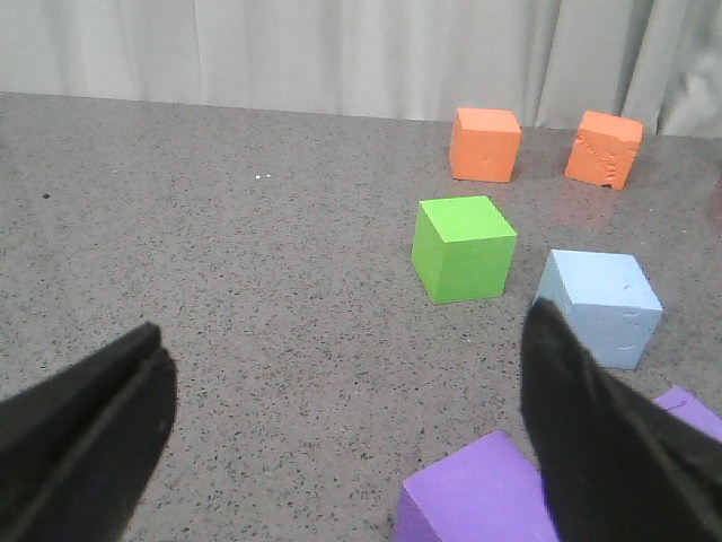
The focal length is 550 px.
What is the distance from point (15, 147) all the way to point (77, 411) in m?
0.652

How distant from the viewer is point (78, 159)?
0.598m

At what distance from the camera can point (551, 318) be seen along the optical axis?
0.324ft

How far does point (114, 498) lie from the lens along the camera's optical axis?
0.271ft

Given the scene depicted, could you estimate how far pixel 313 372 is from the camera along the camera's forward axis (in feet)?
1.247

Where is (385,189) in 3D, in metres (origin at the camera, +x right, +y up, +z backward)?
(0.025, 0.060, -0.586)

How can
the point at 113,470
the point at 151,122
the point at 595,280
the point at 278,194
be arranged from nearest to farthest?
the point at 113,470 → the point at 595,280 → the point at 278,194 → the point at 151,122

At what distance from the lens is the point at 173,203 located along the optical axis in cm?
53.9

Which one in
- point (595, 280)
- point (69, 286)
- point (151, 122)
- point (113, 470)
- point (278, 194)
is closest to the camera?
point (113, 470)

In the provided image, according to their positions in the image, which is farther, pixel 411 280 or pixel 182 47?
pixel 182 47

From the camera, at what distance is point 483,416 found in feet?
1.176

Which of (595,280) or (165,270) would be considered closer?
(595,280)

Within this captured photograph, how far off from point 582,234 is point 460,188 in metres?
0.133

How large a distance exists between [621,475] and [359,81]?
68.5 centimetres

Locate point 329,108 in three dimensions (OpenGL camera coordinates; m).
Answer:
(-0.043, 0.182, -0.737)

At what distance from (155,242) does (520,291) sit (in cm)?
31.8

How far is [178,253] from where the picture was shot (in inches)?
18.82

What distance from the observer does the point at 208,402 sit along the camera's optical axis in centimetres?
35.6

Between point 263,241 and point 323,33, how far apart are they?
0.320 meters

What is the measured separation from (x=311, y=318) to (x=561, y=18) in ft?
1.572

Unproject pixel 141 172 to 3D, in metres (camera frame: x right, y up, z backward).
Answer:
(-0.232, 0.078, -0.585)

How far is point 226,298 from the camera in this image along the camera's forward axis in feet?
1.425

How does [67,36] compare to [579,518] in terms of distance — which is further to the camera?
[67,36]
